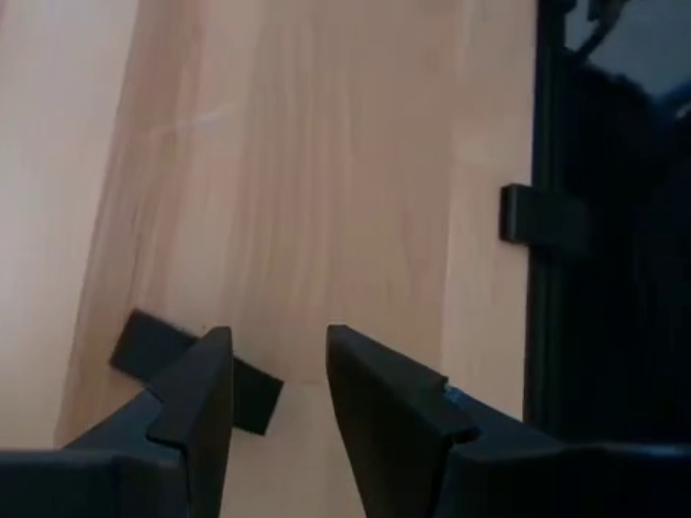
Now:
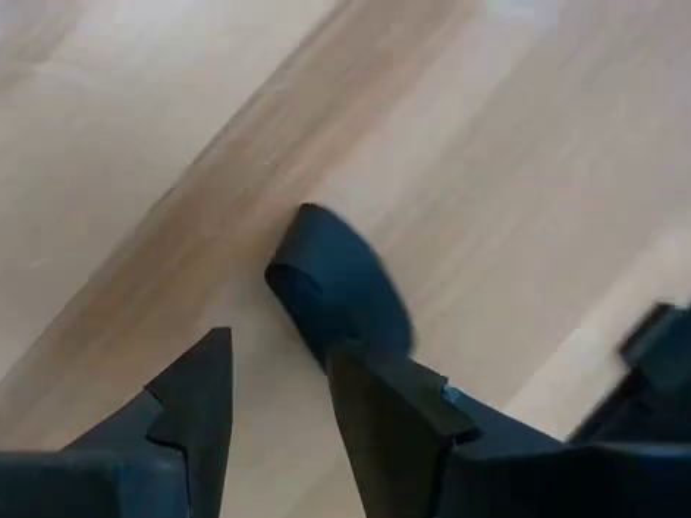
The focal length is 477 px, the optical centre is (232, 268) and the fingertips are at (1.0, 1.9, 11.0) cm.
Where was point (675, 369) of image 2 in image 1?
[562, 232]
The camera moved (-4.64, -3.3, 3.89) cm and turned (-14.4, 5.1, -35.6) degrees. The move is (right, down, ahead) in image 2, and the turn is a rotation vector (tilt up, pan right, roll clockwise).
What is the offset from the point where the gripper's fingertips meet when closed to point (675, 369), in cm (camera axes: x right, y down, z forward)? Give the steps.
In image 1: (562, 232)
Lens distortion: small
With the camera's turn undone = (562, 232) rotated by (14.4, -5.1, 35.6) degrees = (501, 300)
Shift in x = 501 - 675 = -174 px
Pixels from centre = 501 - 232 = 269 px
Depth = (focal length * move right - pixels from centre * move ahead) / shift = (477 * (-4.64) - 269 * 3.89) / (-174) = (-2213.28 - 1046.41) / (-174) = -3259.69 / (-174) = 18.7 cm
Right of the camera ≈ 17.6 cm
Down from the camera ≈ 4.0 cm
From the fingertips = (right, down, depth) - fingertips = (17.6, 4.0, 18.7) - (1.0, 1.9, 11.0) = (16.6, 2.1, 7.7) cm
Between the fingers? no
